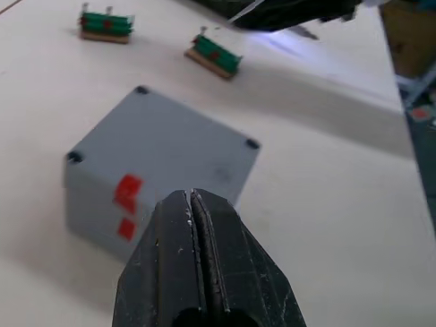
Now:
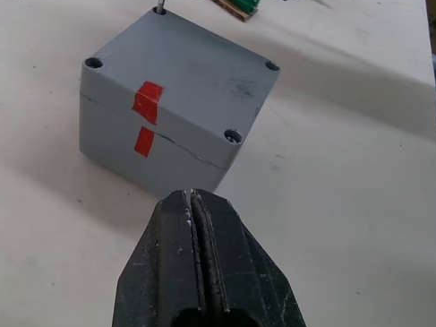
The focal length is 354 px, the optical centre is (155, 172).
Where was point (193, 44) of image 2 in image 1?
[172, 126]
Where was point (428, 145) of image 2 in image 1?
[409, 193]
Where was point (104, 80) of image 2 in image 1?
[85, 174]
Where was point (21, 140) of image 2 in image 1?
[8, 225]
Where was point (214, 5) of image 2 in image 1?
[197, 67]
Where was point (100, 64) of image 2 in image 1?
[82, 159]
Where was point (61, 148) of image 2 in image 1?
[47, 230]
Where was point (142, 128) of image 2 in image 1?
[124, 218]
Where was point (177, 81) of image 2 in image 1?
[158, 169]
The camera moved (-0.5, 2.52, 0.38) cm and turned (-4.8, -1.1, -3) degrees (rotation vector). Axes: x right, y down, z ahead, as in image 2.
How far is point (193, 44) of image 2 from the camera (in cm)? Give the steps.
In image 1: (172, 126)
Lens distortion: small
Without the rotation = (172, 126) rotated by (4.8, 1.1, 3) degrees = (182, 97)
Parallax in y = 97 - 44 = 53 px
Pixels from centre = 97 - 172 = -75 px
Depth = (focal length × move down - pixels from centre × move ahead) / parallax = (354 × 2.52 - (-75) × 0.38) / 53 = (892.08 - (-28.5)) / 53 = 920.58 / 53 = 17.4 cm
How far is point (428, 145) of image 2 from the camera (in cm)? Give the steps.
In image 1: (409, 193)
Lens distortion: too large to triangulate
Depth by eye ≈ 26.6 cm
